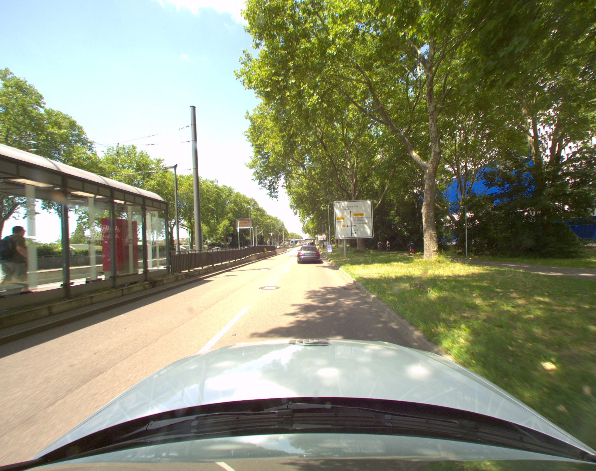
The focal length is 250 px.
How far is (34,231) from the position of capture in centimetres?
536

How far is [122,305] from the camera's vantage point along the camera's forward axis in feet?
21.7

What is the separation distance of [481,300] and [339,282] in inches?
210

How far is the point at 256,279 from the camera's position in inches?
449

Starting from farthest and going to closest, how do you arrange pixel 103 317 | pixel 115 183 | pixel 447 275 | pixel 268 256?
pixel 268 256, pixel 447 275, pixel 115 183, pixel 103 317

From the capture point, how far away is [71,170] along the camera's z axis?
6.54 metres

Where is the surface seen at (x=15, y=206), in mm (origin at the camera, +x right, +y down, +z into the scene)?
(-29652, -3027, 27944)

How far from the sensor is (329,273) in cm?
1336

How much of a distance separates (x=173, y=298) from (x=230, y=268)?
8.37 m

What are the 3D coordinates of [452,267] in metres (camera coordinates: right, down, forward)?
(6.89, 1.43, 11.08)

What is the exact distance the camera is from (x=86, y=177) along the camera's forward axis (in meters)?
6.91

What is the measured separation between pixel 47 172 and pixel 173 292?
446 cm

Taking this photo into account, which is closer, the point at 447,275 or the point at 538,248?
the point at 447,275

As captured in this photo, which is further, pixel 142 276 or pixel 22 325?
pixel 142 276

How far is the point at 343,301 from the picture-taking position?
267 inches

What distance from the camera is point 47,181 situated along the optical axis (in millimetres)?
5664

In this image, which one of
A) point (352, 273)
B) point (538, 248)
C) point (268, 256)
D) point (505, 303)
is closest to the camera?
point (505, 303)

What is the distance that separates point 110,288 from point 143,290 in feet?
3.52

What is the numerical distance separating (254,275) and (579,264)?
56.7ft

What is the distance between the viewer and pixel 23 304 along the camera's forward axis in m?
5.08

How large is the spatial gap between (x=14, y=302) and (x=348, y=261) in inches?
597

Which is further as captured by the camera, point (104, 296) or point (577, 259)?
point (577, 259)

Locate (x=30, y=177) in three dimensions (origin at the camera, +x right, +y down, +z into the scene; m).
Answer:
(-5.36, -1.14, 5.34)
